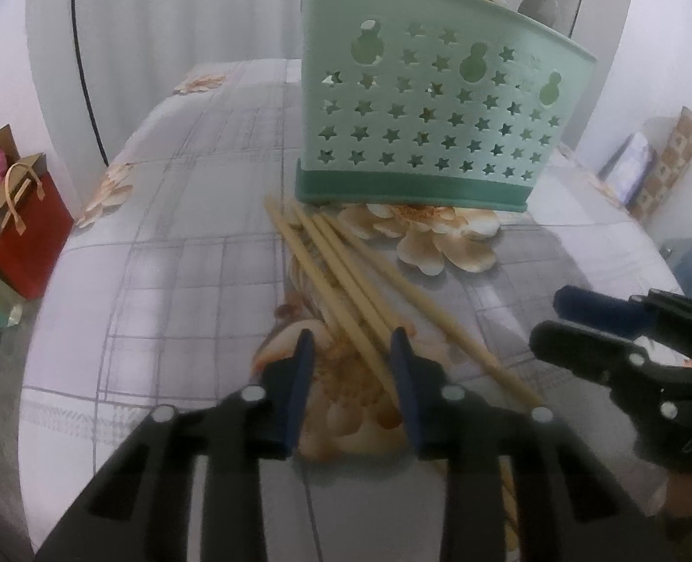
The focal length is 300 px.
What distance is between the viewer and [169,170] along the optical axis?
0.203 m

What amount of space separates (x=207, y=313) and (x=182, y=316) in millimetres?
13

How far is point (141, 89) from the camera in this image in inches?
29.42

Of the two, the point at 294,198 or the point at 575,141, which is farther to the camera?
the point at 575,141

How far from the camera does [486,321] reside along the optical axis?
5.92 inches

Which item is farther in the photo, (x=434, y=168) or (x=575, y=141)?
(x=575, y=141)

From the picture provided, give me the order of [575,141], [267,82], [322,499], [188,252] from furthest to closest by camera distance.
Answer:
[575,141] → [267,82] → [188,252] → [322,499]

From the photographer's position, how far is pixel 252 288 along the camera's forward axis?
150mm

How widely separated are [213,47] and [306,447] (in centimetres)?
112.7

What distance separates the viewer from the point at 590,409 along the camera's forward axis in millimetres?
119

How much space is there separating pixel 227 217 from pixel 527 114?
0.205 meters

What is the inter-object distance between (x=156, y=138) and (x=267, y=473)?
305 mm

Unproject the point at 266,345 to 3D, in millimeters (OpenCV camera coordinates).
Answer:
(-36, 30, 133)

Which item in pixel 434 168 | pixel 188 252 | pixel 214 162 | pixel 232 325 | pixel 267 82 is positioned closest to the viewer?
pixel 232 325

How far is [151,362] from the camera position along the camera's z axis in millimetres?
117

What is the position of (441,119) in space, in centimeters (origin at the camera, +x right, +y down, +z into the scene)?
(5.6, -9.4, 15.1)

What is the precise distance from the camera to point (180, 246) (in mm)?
160

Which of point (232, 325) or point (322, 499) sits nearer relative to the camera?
point (322, 499)

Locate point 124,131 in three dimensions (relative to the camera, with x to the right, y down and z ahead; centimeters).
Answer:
(-90.1, -58.1, 85.8)

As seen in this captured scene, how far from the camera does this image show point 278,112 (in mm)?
279

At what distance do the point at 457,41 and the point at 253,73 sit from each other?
0.387 meters

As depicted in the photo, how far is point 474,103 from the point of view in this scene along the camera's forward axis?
0.142 m

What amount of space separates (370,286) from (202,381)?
9.6cm
